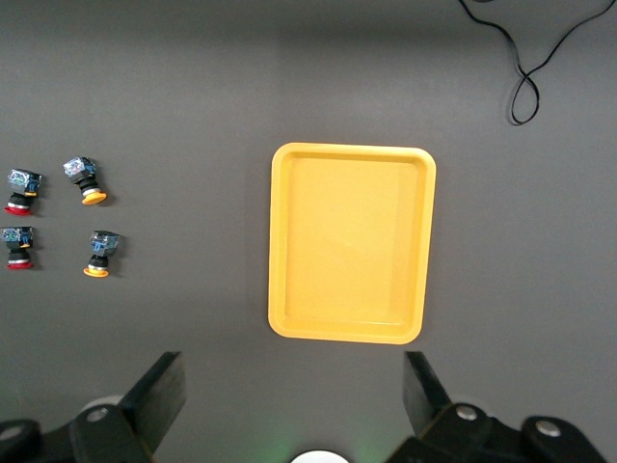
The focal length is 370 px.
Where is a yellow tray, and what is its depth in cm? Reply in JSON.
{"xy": [352, 206], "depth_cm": 64.0}
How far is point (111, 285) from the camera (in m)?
0.695
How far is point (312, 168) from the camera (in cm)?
63.3
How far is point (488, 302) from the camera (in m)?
0.652
